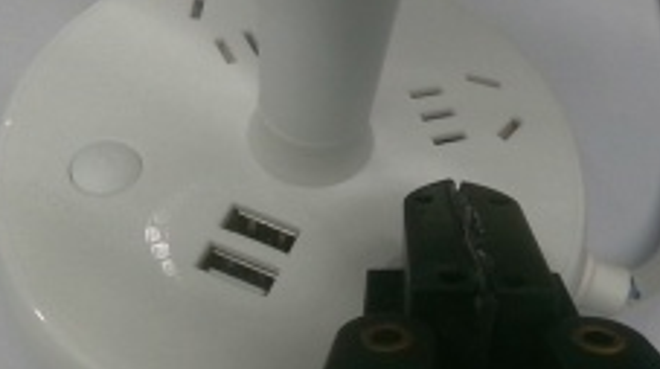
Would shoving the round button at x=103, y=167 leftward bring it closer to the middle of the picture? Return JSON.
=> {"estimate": "no"}
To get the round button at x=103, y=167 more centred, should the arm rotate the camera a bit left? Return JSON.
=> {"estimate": "yes"}
